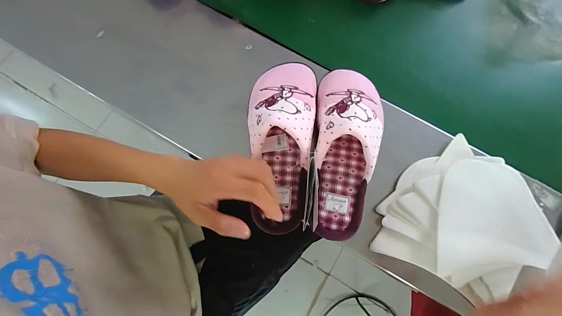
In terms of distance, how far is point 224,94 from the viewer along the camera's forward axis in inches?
15.56

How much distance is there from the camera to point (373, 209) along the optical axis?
1.203 feet

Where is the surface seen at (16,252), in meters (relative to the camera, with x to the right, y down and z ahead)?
(-0.257, 0.092, 0.235)

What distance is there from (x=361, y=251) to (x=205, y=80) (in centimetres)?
36.0

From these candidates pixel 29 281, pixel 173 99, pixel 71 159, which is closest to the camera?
pixel 29 281

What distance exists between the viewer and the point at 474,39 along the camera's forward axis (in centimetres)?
48.2

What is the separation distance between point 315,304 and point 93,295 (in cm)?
86.9

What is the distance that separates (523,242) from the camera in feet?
1.070

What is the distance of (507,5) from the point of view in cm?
49.4

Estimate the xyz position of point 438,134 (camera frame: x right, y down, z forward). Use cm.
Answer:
(25.6, -3.8, 39.4)

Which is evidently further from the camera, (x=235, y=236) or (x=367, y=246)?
(x=367, y=246)

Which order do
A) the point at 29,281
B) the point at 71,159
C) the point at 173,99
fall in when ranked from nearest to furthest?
the point at 29,281 → the point at 71,159 → the point at 173,99

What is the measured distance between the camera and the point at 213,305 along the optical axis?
1.426 ft

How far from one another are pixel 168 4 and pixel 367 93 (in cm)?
38.5

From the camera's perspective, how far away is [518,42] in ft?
1.597

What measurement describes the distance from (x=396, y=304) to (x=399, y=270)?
786 millimetres

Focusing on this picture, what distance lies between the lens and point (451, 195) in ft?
1.134

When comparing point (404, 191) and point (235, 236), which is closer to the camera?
point (235, 236)

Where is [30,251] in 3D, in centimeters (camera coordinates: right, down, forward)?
(-25.7, 9.6, 24.9)

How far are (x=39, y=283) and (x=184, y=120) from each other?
253 millimetres

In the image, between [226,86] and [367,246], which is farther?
[226,86]

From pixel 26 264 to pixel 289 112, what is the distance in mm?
319

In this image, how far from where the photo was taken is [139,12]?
42.8 centimetres
